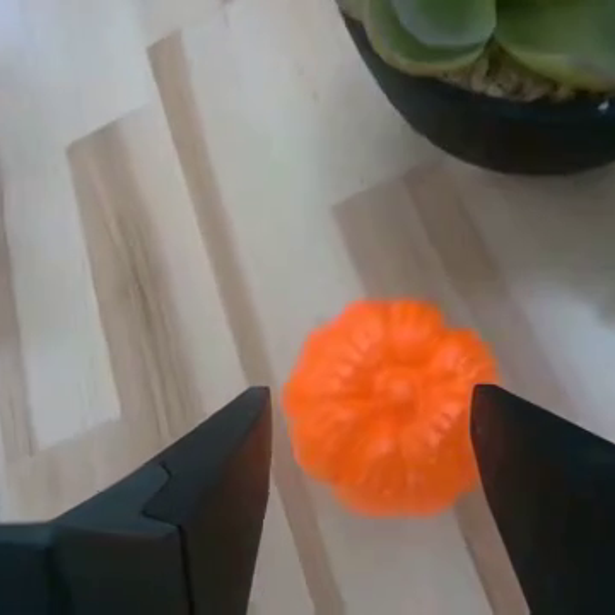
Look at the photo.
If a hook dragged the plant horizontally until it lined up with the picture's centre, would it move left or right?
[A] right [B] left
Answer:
[B]
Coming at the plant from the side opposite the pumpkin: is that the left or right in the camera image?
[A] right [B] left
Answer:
[A]
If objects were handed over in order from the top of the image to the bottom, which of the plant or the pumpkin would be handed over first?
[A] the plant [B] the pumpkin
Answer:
[A]
